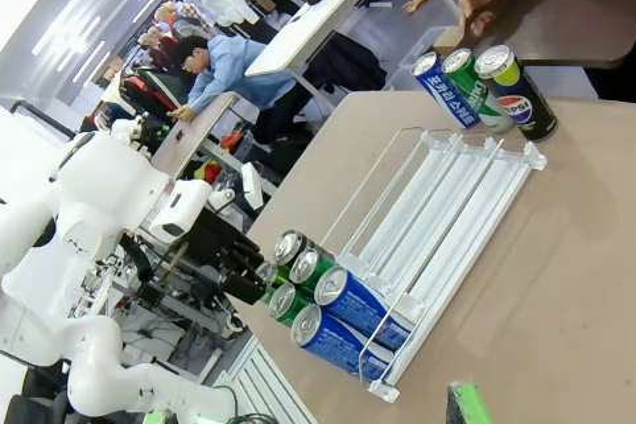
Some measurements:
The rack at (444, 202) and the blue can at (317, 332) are 29.6 centimeters apart.
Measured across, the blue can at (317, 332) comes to 4.6 centimeters.
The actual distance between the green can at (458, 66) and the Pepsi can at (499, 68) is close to 9.7 centimeters.
